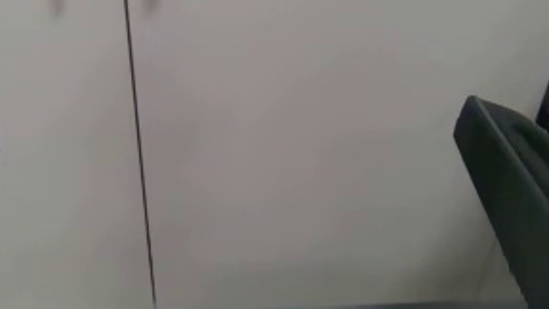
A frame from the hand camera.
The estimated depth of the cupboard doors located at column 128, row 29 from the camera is 0.484 m.
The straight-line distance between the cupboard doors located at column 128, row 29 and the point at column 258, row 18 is 0.103 m.
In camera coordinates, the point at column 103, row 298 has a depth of 0.658 m.
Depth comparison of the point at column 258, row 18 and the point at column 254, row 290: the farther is the point at column 254, row 290.
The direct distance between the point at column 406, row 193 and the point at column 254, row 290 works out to 0.194 m.
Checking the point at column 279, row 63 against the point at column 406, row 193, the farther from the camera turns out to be the point at column 406, row 193.
